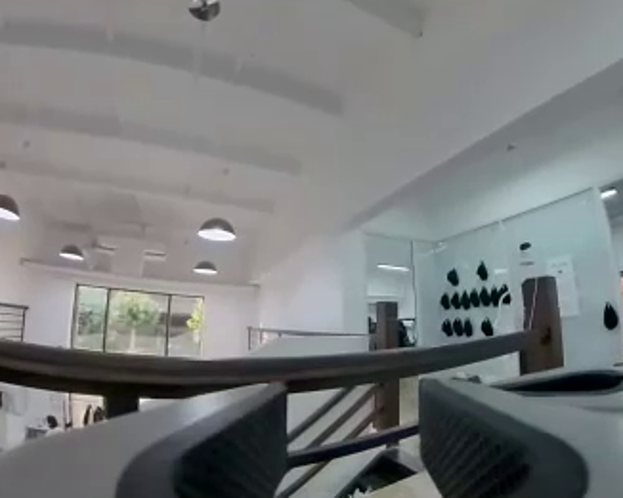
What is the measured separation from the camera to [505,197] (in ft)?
11.05

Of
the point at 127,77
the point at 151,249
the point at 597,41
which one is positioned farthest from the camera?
the point at 151,249

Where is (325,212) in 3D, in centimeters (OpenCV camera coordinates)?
(18.6, -49.0, 386.3)

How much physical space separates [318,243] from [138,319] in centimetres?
569.1

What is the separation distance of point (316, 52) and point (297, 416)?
11.762 ft

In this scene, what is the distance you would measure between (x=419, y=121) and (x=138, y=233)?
692.3 cm

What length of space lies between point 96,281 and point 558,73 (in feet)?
30.06

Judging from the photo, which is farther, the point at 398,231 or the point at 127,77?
the point at 398,231

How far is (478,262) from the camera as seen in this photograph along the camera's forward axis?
3747 millimetres

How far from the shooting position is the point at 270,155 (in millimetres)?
4862

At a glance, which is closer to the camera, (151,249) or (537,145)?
(537,145)

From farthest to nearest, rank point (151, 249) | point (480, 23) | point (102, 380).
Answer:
point (151, 249) → point (480, 23) → point (102, 380)

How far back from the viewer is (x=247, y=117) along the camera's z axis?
393.8 centimetres

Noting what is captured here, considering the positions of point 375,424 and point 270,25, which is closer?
point 375,424

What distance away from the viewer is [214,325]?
721.4cm

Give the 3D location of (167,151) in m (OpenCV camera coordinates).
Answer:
(-2.412, -1.585, 4.508)

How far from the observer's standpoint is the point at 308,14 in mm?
2394

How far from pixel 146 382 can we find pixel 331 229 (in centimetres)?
325.8

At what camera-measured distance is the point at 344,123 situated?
3639mm

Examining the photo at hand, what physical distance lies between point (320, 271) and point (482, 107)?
3.15 meters

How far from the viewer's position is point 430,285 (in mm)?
4417

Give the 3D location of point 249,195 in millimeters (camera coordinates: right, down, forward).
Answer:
(-1306, -1110, 5995)

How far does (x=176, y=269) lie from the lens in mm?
7109
